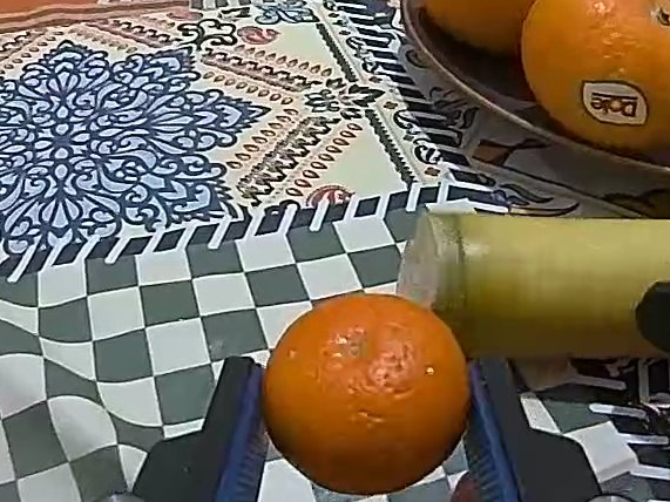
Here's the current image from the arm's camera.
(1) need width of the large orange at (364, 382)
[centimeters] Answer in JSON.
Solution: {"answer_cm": 3.2}
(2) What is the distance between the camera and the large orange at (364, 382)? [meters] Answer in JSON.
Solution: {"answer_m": 0.103}
